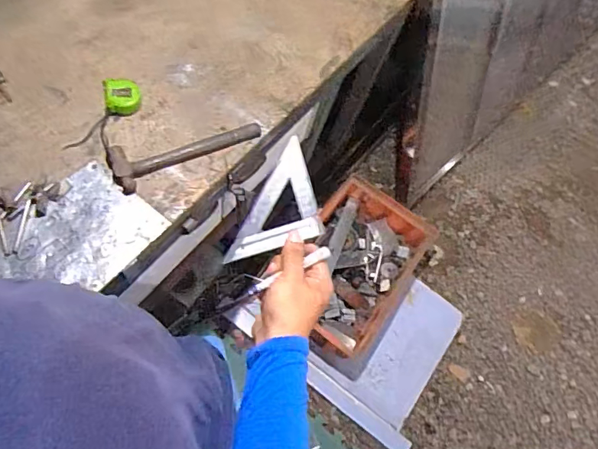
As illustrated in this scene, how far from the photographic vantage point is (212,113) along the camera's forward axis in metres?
0.95

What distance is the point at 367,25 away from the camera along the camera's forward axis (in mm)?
1131

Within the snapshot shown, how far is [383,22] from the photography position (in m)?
1.15

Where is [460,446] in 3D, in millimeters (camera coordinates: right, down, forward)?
(533, 732, 1571)

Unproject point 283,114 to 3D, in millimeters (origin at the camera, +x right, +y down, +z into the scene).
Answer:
(-32, -226, 978)

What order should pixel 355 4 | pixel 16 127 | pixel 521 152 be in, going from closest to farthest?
pixel 16 127, pixel 355 4, pixel 521 152

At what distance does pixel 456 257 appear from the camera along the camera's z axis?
1.85 meters

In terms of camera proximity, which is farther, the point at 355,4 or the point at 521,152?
the point at 521,152

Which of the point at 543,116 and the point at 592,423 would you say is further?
the point at 543,116

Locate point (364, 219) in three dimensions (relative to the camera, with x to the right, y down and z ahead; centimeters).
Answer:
(24.5, -1.9, 177.1)

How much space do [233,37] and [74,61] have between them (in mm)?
316

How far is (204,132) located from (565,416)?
5.149ft

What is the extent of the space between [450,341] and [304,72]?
1.15m

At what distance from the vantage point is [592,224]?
202.1 cm

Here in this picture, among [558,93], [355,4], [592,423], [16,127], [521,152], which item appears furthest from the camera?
[558,93]

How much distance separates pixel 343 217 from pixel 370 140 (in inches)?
14.79

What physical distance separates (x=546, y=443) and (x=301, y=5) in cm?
157.5

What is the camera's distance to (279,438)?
0.46 meters

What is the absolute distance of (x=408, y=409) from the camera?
1.57 metres

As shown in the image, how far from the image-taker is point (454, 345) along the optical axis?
1709 mm

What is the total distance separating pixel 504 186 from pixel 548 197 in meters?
0.21

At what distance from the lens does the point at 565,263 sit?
6.298ft

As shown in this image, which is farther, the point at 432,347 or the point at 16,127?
the point at 432,347
